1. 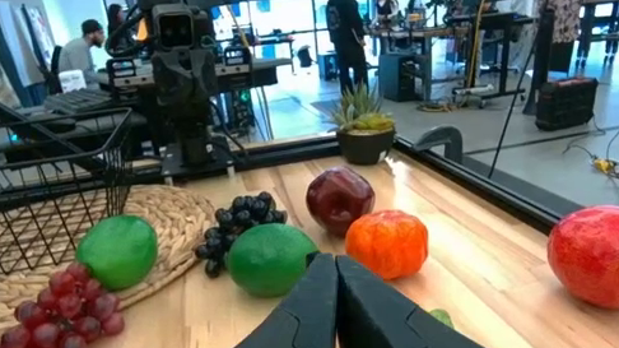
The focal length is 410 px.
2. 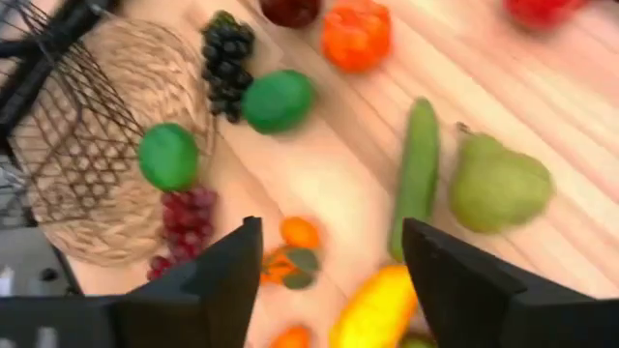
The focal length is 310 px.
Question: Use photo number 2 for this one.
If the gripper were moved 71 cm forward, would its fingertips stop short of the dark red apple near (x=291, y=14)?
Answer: No

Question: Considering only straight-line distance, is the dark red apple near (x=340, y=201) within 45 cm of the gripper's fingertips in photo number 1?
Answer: Yes

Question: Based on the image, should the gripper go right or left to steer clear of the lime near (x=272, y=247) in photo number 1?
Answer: Right

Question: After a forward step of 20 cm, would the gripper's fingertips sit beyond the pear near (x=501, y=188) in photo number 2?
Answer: Yes

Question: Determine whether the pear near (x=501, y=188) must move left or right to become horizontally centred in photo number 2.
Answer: Left

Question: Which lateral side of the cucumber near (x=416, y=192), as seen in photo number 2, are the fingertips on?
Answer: Left

